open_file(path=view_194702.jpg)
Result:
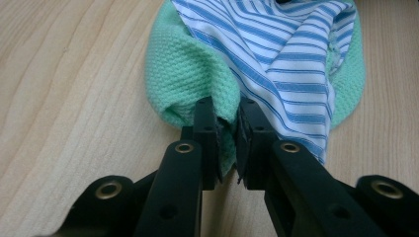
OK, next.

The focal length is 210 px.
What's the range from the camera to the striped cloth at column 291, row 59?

It's 10.9 cm away.

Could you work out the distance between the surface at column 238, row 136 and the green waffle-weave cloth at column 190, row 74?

About 3.4 cm, straight-line.

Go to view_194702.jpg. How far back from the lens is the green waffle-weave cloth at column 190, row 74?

Close to 9.4 cm.

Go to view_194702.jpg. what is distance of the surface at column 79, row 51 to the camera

It's about 13.3 cm away.

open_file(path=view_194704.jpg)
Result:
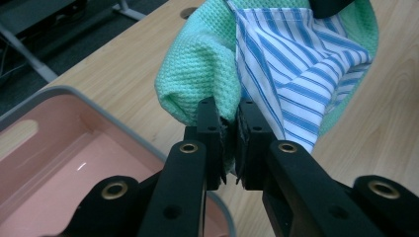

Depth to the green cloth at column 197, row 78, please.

Depth: 10.3 cm.

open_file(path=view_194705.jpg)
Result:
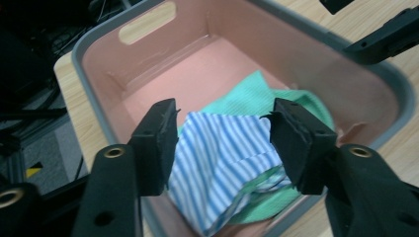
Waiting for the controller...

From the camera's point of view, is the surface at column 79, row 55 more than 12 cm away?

yes

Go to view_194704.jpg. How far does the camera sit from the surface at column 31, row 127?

I'd say 25.4 cm.

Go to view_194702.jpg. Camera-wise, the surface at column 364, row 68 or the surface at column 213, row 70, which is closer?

The surface at column 213, row 70 is nearer the lens.

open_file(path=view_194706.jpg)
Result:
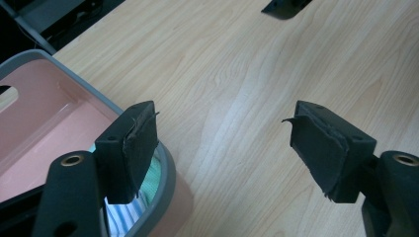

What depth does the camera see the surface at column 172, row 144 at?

Maybe 24.5 cm.

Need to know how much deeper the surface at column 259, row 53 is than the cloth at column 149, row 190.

Something like 8.0 cm.

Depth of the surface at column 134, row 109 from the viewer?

9.5 cm or so.

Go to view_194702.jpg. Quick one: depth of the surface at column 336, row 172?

I'd estimate 11.3 cm.

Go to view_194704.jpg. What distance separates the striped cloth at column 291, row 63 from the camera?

About 11.6 cm.

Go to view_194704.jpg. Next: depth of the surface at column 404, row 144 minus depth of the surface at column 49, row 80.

Roughly -111.4 cm.

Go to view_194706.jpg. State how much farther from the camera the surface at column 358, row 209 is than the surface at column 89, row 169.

Estimated 11.0 cm.

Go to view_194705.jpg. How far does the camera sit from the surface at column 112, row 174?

6.3 cm from the camera.

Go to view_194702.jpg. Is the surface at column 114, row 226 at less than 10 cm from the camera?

yes

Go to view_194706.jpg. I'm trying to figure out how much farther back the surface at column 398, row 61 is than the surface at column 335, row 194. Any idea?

That's about 16.1 cm.

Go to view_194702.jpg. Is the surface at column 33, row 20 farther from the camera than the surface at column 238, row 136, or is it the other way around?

The farther one is the surface at column 33, row 20.

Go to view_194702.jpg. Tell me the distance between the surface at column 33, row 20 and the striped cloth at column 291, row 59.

~16.5 cm

